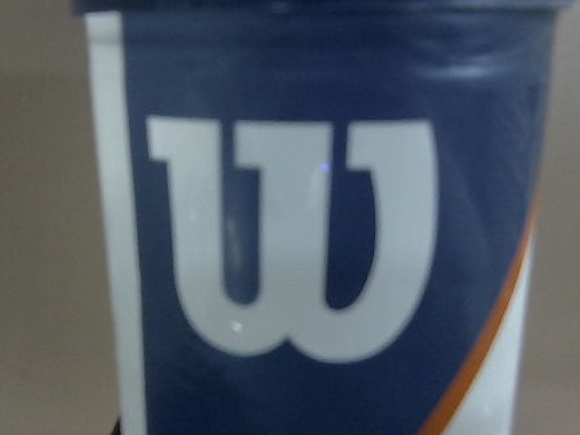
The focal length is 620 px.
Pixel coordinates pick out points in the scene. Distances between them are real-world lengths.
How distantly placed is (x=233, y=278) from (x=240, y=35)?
33 millimetres

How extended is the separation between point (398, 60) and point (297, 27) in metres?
0.015

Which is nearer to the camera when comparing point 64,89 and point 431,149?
point 431,149

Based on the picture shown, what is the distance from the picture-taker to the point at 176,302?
0.295ft

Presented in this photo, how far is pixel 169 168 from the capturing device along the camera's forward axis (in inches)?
3.39

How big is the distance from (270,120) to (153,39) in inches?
0.78

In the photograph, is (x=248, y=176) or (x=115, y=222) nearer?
(x=248, y=176)

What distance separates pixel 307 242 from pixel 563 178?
18.0 centimetres

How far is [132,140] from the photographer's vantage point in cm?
8.9

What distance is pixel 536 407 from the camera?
0.813 ft

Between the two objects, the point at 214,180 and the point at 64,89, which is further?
the point at 64,89

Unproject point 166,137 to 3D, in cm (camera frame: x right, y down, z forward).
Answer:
(-1.7, -1.1, 8.5)

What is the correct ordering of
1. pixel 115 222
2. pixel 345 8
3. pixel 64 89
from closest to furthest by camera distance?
pixel 345 8 < pixel 115 222 < pixel 64 89

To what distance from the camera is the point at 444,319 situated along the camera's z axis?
10.5 cm

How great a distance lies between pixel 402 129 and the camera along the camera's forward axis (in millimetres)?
88

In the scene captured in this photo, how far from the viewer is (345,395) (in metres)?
0.091

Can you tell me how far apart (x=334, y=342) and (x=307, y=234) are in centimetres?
1.6

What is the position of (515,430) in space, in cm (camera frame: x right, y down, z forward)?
(8.7, 8.2, 24.6)

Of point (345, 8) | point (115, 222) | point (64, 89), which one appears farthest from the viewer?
point (64, 89)

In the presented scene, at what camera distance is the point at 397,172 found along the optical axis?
0.089 metres

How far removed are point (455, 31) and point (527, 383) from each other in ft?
0.624

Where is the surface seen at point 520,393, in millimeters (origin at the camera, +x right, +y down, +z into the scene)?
(88, 67, 243)

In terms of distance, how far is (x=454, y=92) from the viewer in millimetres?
94
